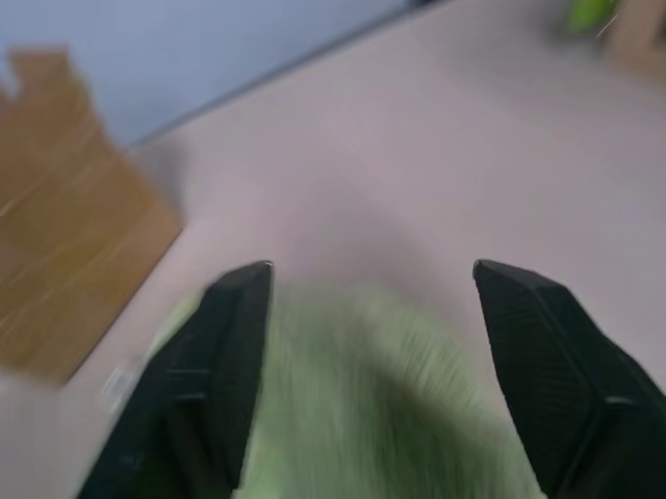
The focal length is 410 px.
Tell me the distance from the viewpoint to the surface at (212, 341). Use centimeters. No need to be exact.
Roughly 6 cm.

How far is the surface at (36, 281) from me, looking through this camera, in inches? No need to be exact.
The surface at (36, 281) sits about 7 in away.

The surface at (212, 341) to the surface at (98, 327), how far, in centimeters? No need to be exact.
21 cm or so.

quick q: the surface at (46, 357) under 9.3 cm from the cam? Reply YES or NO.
NO

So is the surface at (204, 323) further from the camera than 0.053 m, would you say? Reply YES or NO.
YES

